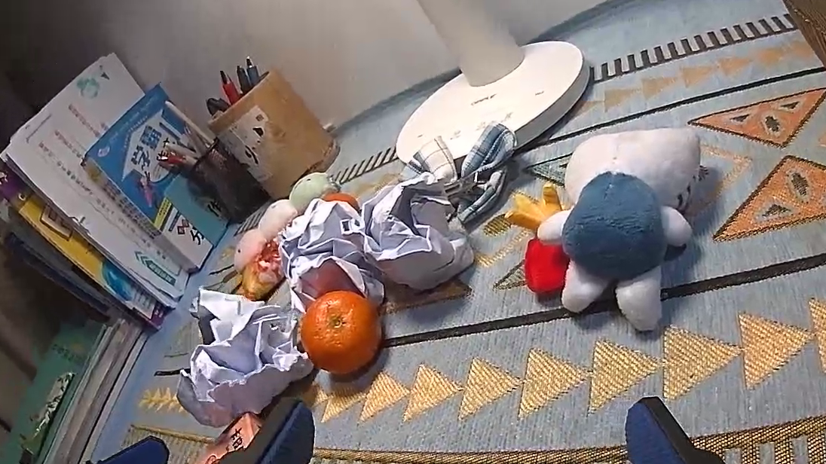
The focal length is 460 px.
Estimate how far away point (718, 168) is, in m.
0.18
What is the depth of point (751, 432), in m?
0.11
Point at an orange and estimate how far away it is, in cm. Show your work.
Pixel: (341, 325)
Edges: (341, 291), (341, 374)
Size in pixels = 374 - 291 = 83 px
True size ≈ 4.0 cm
Distance from the camera = focal length * true size / size in pixels = 460 * 4.0 / 83 = 22.2 cm
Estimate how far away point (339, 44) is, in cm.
41.7
